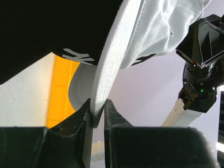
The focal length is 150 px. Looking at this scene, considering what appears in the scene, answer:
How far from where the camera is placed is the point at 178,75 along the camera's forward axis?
38.03 inches

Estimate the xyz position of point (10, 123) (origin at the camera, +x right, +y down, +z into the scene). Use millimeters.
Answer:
(-209, 81, 301)

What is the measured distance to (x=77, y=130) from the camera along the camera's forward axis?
0.072m

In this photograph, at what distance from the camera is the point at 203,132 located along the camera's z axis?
3.045 ft

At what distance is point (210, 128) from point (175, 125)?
2.090 feet

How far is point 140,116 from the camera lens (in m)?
0.930

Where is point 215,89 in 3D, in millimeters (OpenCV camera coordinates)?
(248, 14, 375)

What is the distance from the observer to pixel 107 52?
109mm

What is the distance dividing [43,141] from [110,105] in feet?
0.271

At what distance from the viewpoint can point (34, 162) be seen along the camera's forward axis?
0.034 meters

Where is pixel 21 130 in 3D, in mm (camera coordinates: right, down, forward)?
(-20, 10, 33)

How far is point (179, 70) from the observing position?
969 millimetres

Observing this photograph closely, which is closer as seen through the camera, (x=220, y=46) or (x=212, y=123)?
(x=220, y=46)

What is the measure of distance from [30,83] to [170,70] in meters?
0.827

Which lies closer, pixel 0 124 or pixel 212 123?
pixel 0 124

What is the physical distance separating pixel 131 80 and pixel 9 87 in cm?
73.2

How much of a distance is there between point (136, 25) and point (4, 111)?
11.26 inches

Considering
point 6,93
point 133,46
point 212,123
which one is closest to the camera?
point 133,46

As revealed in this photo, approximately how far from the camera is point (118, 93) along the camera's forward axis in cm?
93.3

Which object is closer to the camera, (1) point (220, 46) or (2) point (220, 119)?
(1) point (220, 46)

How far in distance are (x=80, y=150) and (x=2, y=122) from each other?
284mm

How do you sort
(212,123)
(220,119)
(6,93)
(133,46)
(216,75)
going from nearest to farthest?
1. (133,46)
2. (6,93)
3. (216,75)
4. (212,123)
5. (220,119)

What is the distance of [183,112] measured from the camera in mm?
428
